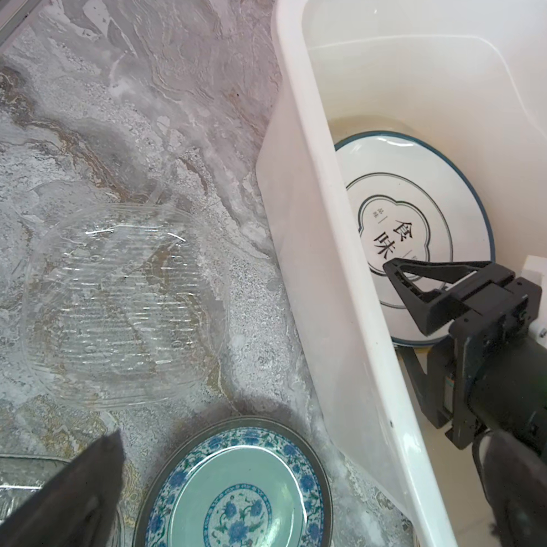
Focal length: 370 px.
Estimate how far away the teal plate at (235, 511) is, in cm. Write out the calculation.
Physical size ≈ 14.4 cm
Opposite edges: (146, 497), (330, 497)
Size in pixels = 330 - 146 = 184 px
Distance = focal length × physical size / size in pixels = 370 × 14.4 / 184 = 29.0 cm
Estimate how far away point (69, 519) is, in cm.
7.5
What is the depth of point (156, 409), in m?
0.297
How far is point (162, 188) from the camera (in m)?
0.329
